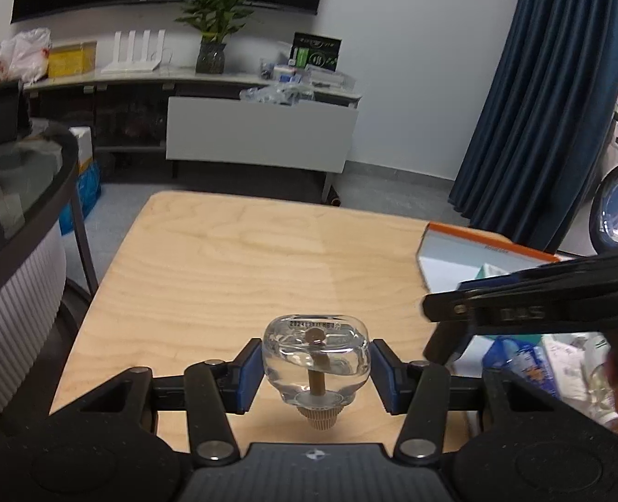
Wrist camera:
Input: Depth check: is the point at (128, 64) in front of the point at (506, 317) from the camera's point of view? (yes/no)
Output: No
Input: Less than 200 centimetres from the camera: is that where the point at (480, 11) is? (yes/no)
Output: Yes
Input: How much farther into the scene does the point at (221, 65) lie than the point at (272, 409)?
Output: 88.2 centimetres
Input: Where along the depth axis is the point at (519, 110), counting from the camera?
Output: 121.3 centimetres
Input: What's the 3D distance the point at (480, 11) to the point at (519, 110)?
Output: 54.7 centimetres
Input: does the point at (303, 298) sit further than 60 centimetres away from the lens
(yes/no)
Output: No
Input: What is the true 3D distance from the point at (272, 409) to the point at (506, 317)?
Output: 16.3 centimetres
